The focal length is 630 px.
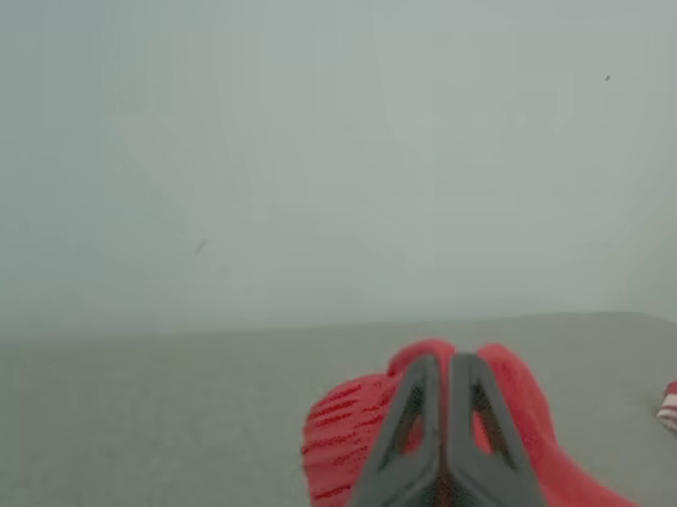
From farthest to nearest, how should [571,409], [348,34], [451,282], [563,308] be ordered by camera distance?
[563,308] → [451,282] → [348,34] → [571,409]

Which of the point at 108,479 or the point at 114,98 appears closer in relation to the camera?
the point at 108,479

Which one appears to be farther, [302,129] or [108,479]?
[302,129]

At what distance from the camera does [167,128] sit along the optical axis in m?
0.498

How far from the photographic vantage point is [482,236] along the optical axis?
2.123 feet

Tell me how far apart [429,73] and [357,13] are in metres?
0.080

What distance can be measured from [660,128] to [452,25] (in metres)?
0.299

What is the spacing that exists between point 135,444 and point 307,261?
1.015ft

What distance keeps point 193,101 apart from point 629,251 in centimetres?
53.7

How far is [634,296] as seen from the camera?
30.69 inches

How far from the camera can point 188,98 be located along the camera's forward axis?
19.51 inches

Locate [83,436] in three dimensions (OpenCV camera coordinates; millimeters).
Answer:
(-117, 85, 296)

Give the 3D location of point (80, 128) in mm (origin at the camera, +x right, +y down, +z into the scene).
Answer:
(-176, -84, 478)

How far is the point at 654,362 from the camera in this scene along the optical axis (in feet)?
1.585

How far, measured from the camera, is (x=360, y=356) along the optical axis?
0.406 metres

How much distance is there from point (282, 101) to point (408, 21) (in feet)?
0.397

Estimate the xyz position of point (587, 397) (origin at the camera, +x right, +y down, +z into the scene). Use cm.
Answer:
(17.1, 9.8, 40.0)

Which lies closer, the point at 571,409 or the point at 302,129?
the point at 571,409

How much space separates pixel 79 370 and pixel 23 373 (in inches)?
1.02

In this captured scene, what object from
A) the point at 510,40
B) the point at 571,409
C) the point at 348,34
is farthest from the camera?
the point at 510,40

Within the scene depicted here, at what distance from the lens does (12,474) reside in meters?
0.267

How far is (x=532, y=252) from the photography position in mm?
684

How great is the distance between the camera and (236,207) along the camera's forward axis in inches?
21.32
